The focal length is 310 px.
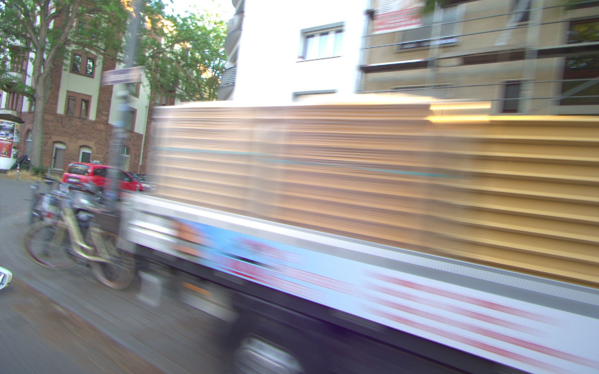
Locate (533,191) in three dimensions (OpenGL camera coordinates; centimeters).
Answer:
(108, 2, -142)

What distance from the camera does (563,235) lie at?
1309mm

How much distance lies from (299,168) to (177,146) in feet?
3.89

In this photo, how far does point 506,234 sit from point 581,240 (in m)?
0.26

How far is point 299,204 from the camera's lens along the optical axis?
6.63ft

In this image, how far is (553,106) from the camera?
1.37m

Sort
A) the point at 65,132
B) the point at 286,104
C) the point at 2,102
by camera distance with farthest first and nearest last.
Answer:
the point at 2,102
the point at 65,132
the point at 286,104

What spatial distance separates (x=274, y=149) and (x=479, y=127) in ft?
3.95

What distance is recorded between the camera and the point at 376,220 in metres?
1.69

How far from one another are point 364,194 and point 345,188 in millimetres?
115

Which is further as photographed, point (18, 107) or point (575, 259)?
point (18, 107)

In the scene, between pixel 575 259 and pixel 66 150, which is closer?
pixel 575 259

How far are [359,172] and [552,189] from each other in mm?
920

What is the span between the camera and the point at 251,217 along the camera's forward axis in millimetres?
2240

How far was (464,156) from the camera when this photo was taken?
1733 mm

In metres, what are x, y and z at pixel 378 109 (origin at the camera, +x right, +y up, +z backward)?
(0.43, 0.46, -1.71)

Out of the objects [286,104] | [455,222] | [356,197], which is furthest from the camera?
[286,104]

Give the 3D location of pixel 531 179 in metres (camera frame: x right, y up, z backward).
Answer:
(1.02, 0.07, -1.37)

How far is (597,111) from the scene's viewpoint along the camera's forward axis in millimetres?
1278

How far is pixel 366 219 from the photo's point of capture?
5.63 feet

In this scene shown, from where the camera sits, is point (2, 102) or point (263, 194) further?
point (2, 102)

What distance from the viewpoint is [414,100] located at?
1674 mm

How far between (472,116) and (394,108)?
388 mm
